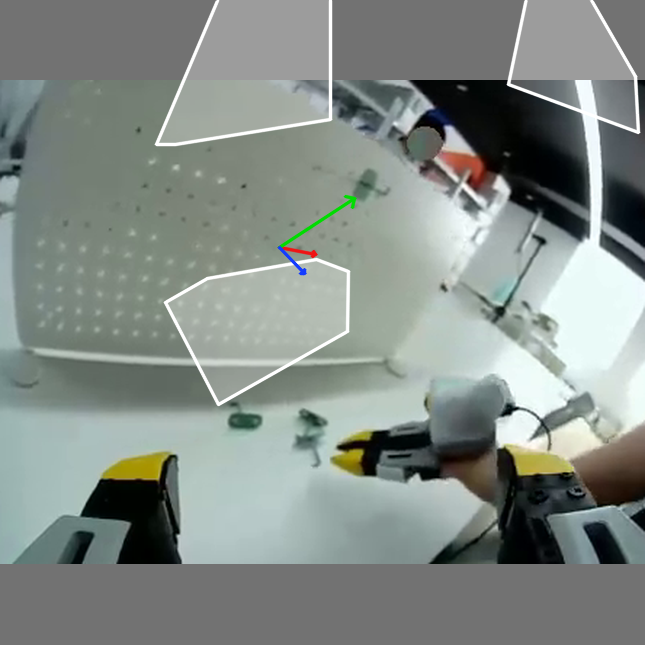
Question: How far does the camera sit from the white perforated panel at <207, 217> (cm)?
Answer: 30.1 centimeters

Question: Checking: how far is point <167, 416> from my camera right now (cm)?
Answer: 32.2 centimeters

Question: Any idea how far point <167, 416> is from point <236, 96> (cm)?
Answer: 35.4 centimeters

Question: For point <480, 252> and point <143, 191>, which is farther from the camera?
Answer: Point <480, 252>

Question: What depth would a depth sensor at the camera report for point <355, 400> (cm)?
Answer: 52.5 centimeters

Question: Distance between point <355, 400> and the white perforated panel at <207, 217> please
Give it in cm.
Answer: 37.9 centimeters

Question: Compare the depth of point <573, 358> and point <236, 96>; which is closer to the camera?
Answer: Point <236, 96>

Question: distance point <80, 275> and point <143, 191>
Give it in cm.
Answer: 11.6 centimeters

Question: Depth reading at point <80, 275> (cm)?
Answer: 25.5 centimeters

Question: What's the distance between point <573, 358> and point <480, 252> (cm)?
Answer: 248.7 centimeters

